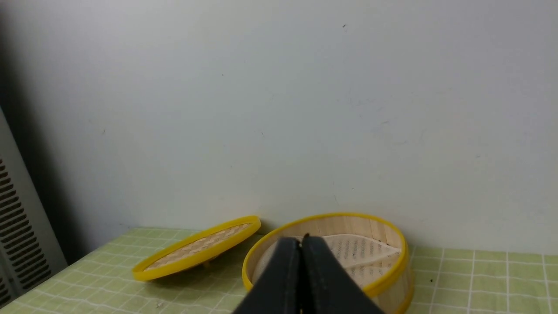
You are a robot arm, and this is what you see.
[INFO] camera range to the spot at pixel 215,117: 81.4 centimetres
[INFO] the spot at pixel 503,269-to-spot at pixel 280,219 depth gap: 24.3 centimetres
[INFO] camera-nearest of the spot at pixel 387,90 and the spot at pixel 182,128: the spot at pixel 387,90
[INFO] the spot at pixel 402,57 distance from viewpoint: 60.1 centimetres
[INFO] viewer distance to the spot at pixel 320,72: 67.0 centimetres
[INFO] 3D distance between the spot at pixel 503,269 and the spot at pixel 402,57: 35.4 centimetres
